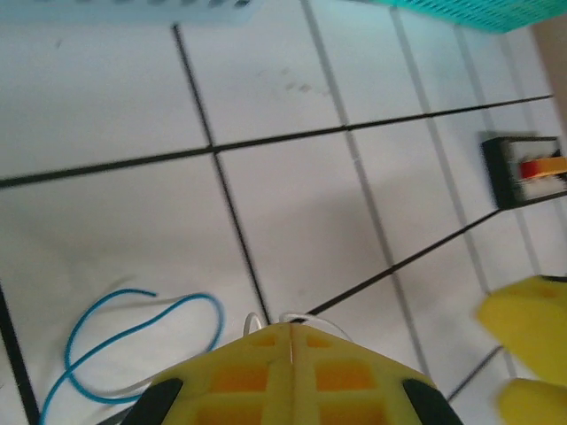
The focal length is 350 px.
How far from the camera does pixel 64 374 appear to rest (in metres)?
0.13

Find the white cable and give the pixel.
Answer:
[310, 317]

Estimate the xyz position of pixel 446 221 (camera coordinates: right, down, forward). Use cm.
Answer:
(13.2, 0.6, 27.8)

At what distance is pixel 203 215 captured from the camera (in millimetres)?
171

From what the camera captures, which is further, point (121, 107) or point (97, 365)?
point (121, 107)

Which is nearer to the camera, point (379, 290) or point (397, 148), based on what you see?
point (379, 290)

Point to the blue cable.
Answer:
(129, 332)

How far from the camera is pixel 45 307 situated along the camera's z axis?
131 mm

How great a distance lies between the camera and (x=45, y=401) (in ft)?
0.41

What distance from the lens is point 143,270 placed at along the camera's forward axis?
152 millimetres

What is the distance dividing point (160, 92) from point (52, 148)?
0.182 feet

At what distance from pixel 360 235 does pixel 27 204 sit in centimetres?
17.5

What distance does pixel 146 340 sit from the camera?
0.485 feet

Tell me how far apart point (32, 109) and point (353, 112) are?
18.5 cm

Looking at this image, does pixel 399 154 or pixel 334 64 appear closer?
pixel 334 64

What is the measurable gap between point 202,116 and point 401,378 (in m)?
0.15

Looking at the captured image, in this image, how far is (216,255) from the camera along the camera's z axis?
0.17 meters

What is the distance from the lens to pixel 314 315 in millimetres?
196

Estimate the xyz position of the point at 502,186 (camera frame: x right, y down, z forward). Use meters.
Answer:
(0.204, -0.026, 0.320)
